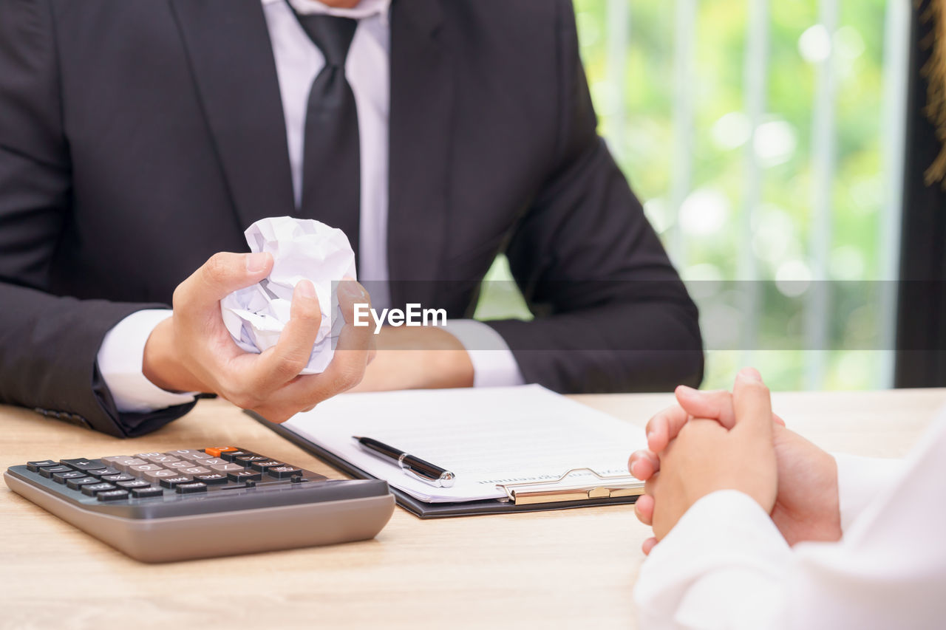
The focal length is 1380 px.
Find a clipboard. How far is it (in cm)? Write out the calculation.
Pixel: (514, 492)
Edges: (247, 413), (633, 501)
Size in the image = sqrt((633 - 247)^2 + (501 - 413)^2) = 396 px
True size ≈ 23.4 cm
Depth = focal length * true size / size in the image = 1380 * 23.4 / 396 = 81.5 cm
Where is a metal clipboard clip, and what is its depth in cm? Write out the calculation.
Pixel: (571, 489)
Edges: (497, 487), (644, 484)
Size in the image = sqrt((644 - 497)^2 + (487 - 484)^2) = 147 px
True size ≈ 8.6 cm
Depth = focal length * true size / size in the image = 1380 * 8.6 / 147 = 80.7 cm
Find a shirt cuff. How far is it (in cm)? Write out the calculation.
Pixel: (130, 365)
Edges: (126, 317), (143, 413)
Size in the image = sqrt((143 - 126)^2 + (413 - 317)^2) = 97 px
True size ≈ 7.1 cm
Depth = focal length * true size / size in the image = 1380 * 7.1 / 97 = 101.0 cm
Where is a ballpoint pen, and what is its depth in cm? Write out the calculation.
Pixel: (409, 462)
Edges: (352, 436), (452, 484)
Size in the image = sqrt((452 - 352)^2 + (484 - 436)^2) = 111 px
True size ≈ 6.7 cm
Depth = focal length * true size / size in the image = 1380 * 6.7 / 111 = 83.3 cm
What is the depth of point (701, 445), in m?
0.703
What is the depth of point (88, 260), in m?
1.349
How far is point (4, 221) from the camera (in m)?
1.229
